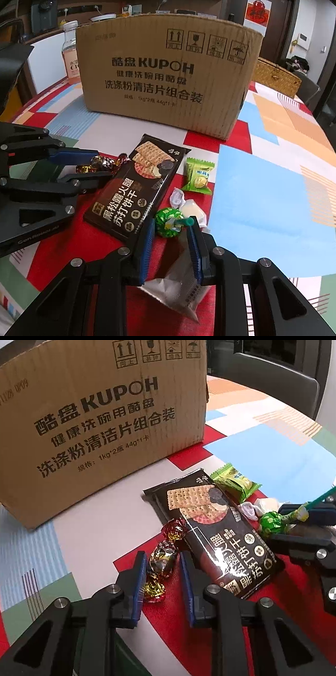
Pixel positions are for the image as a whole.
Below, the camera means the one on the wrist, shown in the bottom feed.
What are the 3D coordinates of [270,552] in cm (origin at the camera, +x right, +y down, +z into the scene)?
(7.4, 3.1, 10.9)

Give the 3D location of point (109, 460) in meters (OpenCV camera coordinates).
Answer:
(-0.053, -0.044, 0.151)

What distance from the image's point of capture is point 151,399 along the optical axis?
0.426 feet

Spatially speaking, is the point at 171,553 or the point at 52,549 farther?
the point at 52,549

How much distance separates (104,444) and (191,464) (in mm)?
95

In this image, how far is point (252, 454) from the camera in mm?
196

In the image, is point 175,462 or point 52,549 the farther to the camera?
point 175,462

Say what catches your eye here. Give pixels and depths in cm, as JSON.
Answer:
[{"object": "cardboard box", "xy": [85, 431], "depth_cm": 11.8}, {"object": "foil-wrapped candy", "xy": [161, 560], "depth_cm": 11.0}, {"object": "patterned tablecloth", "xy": [265, 454], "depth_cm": 19.7}, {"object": "black cracker pack", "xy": [218, 531], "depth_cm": 12.1}]

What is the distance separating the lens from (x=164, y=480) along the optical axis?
0.577 feet

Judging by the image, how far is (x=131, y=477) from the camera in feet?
0.592

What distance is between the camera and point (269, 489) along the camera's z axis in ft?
0.532

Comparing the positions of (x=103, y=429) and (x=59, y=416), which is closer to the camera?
(x=59, y=416)

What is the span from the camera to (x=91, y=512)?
158mm

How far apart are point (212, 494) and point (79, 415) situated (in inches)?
4.82

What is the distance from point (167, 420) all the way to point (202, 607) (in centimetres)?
15.6

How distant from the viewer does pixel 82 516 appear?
6.14 inches

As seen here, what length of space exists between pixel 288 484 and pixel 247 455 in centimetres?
6.1

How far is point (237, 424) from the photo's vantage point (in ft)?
0.800
